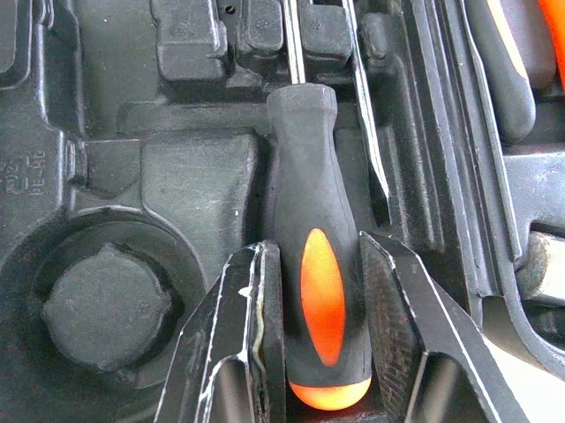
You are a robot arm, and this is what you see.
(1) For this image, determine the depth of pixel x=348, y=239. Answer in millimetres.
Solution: roughly 94 millimetres
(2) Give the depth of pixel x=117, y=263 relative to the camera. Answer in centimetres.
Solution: roughly 9.1 centimetres
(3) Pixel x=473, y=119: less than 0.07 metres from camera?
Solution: no
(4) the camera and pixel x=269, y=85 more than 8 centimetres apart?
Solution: yes
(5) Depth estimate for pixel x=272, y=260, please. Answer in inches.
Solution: roughly 3.1 inches
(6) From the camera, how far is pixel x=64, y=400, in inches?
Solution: roughly 3.4 inches
